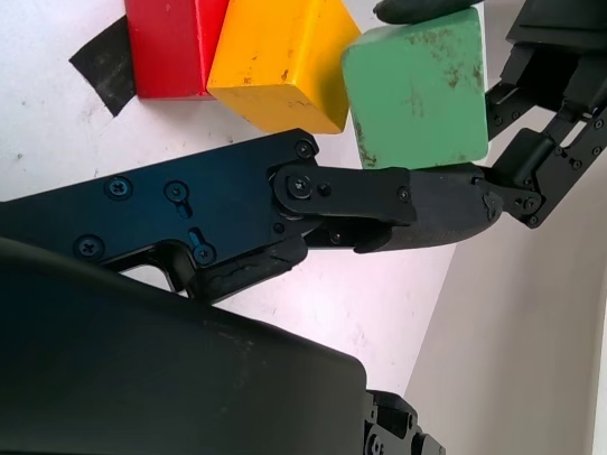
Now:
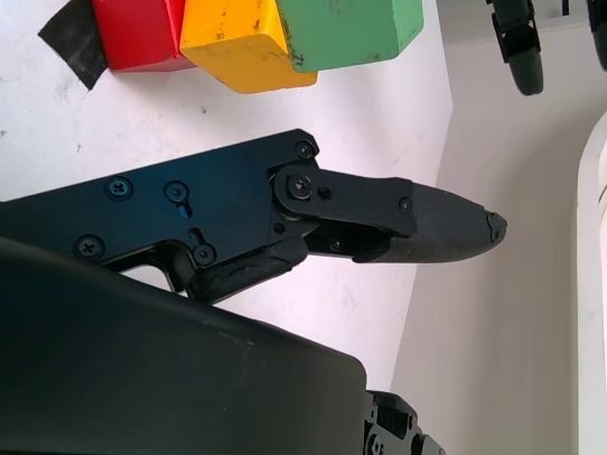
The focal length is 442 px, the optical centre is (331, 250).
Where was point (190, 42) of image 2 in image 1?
[218, 82]
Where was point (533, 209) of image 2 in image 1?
[563, 257]
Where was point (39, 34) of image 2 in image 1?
[70, 60]
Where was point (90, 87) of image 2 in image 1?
[115, 114]
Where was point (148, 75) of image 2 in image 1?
[177, 104]
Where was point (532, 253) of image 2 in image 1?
[557, 304]
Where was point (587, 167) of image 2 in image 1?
out of view
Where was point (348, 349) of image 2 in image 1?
hidden
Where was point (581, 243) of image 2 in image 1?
out of view
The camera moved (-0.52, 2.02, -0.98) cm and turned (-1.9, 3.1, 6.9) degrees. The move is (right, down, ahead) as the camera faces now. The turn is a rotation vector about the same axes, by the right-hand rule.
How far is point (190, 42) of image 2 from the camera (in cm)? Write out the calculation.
Match in image 1: (218, 82)
Lens distortion: small
Corrected for the turn = (218, 82) rotated by (1.9, -3.1, -6.9) degrees = (170, 79)
Parallax in y = 79 − 42 = 37 px
Pixels from centre = 79 − 250 = -171 px
Depth = (focal length × move down − pixels from centre × move ahead) ÷ parallax = (442 × 2.02 − (-171) × (-0.98)) ÷ 37 = (892.84 − 167.58) ÷ 37 = 725.26 ÷ 37 = 19.6 cm
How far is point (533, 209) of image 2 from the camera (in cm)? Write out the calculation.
Match in image 1: (563, 257)
Lens distortion: small
Corrected for the turn = (563, 257) rotated by (1.9, -3.1, -6.9) degrees = (532, 217)
Parallax in y = 217 − 209 = 8 px, too small to triangulate
Depth ≈ 101.4 cm
